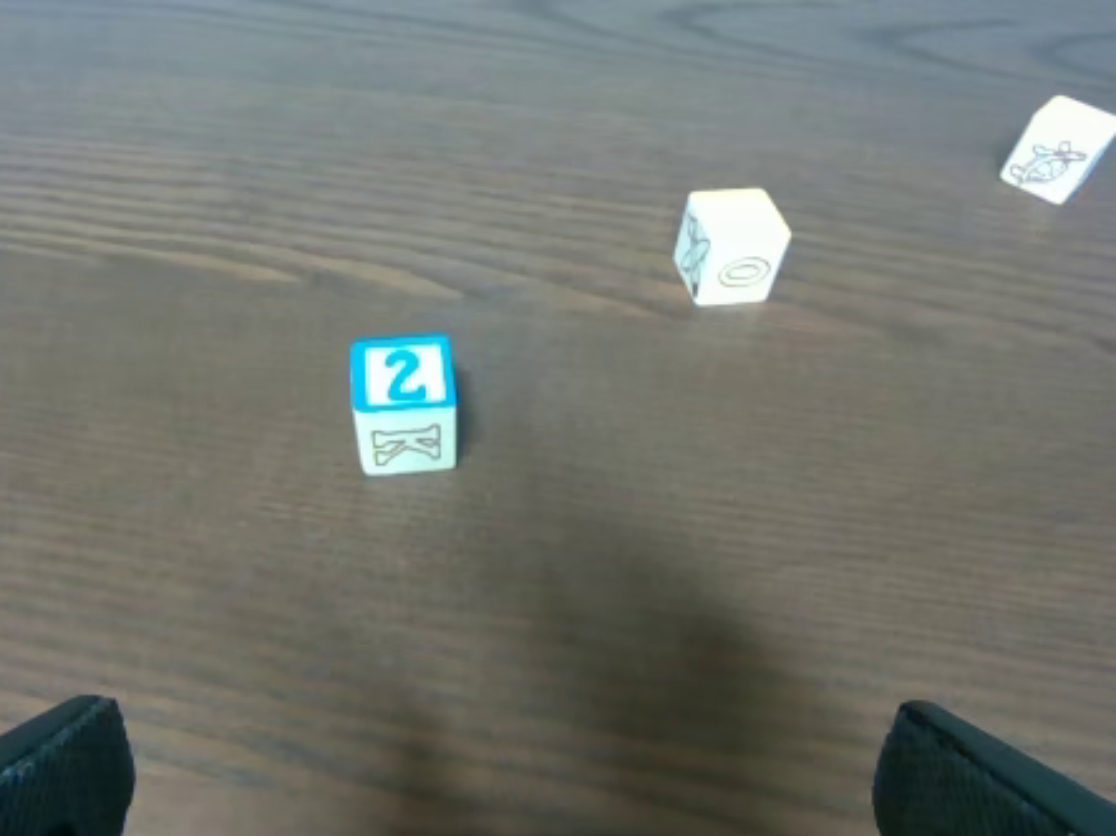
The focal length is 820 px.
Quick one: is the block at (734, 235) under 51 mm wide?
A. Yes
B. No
A. Yes
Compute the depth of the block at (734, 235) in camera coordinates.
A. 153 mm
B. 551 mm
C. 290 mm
C. 290 mm
